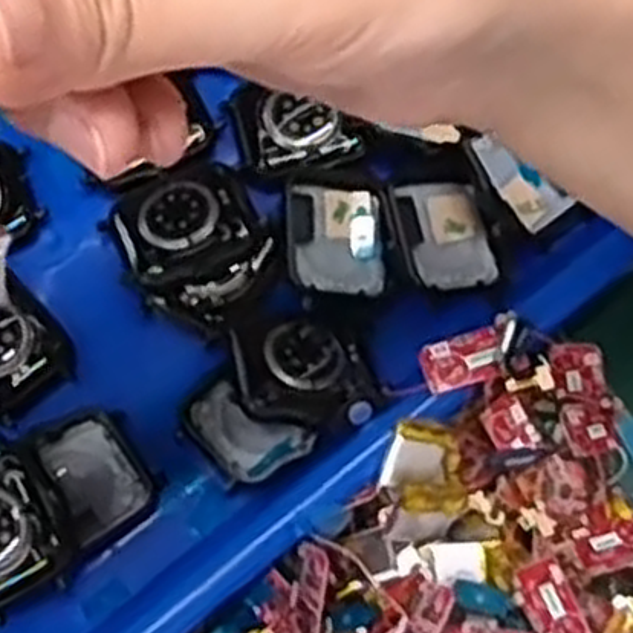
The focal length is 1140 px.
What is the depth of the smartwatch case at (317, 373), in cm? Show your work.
Opposite edges: (234, 378), (378, 378)
Real span ≈ 4.2 cm
Apparent span = 378 − 234 = 144 px
Distance from the camera = focal length × real span / apparent span = 1140 × 4.2 / 144 = 33.2 cm
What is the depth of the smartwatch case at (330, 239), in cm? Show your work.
Opposite edges: (333, 183), (333, 295)
Real span ≈ 3.5 cm
Apparent span = 295 − 183 = 112 px
Distance from the camera = focal length × real span / apparent span = 1140 × 3.5 / 112 = 35.6 cm
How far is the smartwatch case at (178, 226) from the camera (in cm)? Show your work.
Opposite edges: (115, 242), (251, 201)
Real span ≈ 4.3 cm
Apparent span = √((251 − 115)² + (242 − 201)²) = 142 px
Distance from the camera = focal length × real span / apparent span = 1140 × 4.3 / 142 = 34.5 cm
